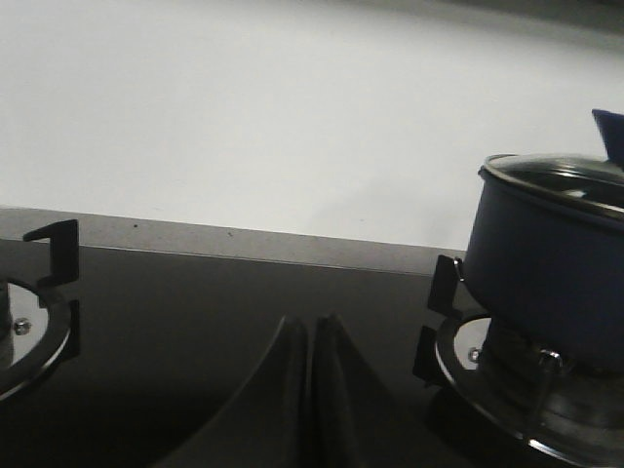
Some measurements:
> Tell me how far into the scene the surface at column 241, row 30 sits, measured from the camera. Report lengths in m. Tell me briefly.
The distance between the lens and the surface at column 241, row 30 is 0.492 m.
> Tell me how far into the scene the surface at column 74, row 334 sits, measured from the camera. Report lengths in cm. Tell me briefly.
The camera is separated from the surface at column 74, row 334 by 33.5 cm.
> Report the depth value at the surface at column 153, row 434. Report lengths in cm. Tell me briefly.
The depth of the surface at column 153, row 434 is 26.1 cm.
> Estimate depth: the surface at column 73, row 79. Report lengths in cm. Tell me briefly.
The surface at column 73, row 79 appears at a camera distance of 48.6 cm.
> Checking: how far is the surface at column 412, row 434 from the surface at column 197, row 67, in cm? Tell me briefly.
The surface at column 412, row 434 and the surface at column 197, row 67 are 48.5 cm apart.
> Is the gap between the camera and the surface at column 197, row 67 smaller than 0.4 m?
No
